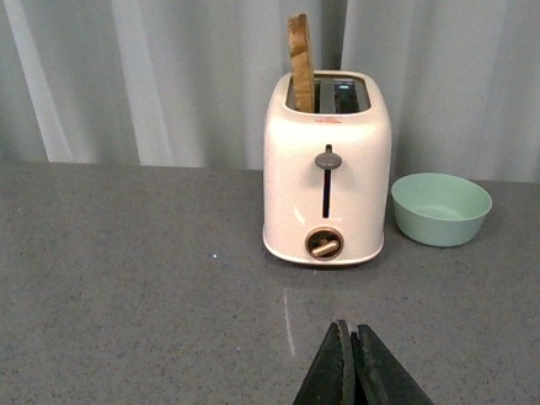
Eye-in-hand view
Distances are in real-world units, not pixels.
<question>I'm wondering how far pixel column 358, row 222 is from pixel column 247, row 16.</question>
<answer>Approximately 32 centimeters</answer>
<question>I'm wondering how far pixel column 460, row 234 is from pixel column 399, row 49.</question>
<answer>Approximately 27 centimeters</answer>
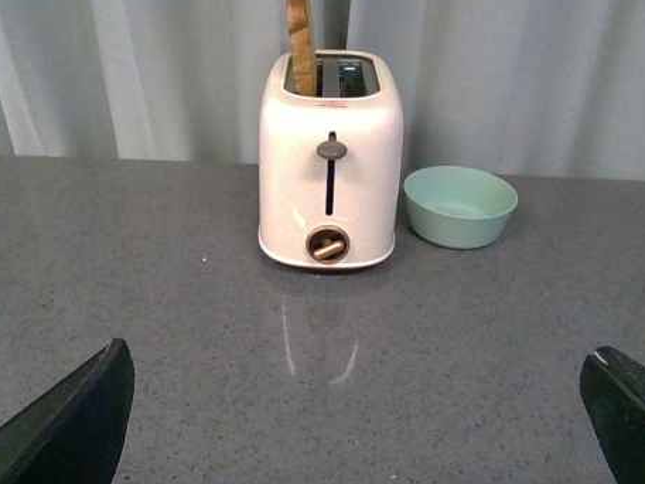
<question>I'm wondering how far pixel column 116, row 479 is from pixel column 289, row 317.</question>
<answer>Approximately 19 centimeters</answer>
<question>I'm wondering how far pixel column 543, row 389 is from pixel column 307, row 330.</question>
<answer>Approximately 19 centimeters</answer>
